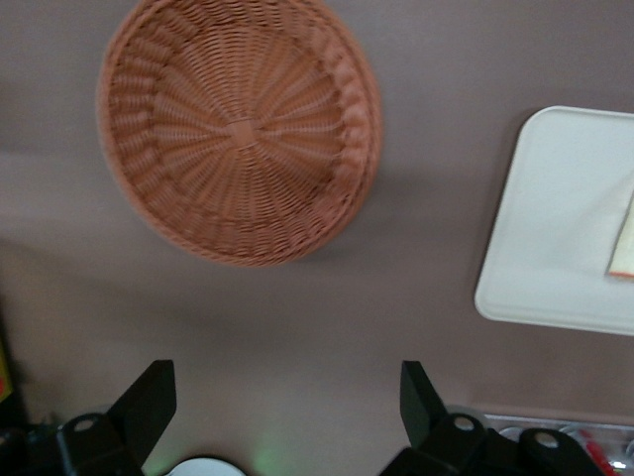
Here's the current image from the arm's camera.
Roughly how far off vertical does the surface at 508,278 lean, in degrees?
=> 89
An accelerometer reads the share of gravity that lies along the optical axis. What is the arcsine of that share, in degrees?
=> 70
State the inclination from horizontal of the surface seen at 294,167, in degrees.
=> 2
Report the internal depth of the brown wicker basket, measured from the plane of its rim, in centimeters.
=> 4.5
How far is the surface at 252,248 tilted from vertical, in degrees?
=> 35
